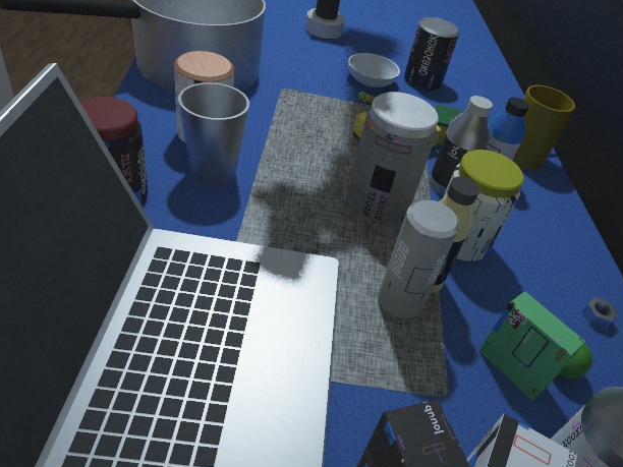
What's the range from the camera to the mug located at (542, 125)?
77.0 centimeters.
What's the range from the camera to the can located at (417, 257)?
50.4 centimeters.
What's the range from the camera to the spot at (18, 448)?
39.3 centimeters.
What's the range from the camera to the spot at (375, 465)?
32.1 centimeters.
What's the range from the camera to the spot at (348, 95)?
91.0 centimeters.
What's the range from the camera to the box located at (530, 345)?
49.4 centimeters.
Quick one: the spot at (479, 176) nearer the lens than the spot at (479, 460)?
No.
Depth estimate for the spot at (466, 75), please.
103.8 centimeters.
